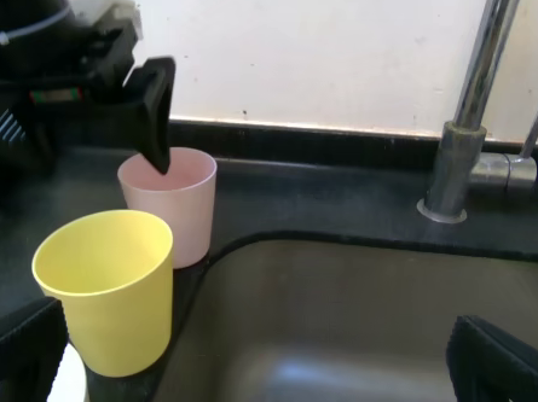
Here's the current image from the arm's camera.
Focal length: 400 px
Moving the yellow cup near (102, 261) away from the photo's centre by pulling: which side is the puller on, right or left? Left
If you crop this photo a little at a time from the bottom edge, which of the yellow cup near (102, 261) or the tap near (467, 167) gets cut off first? The yellow cup
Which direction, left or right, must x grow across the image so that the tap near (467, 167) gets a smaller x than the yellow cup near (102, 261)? Left
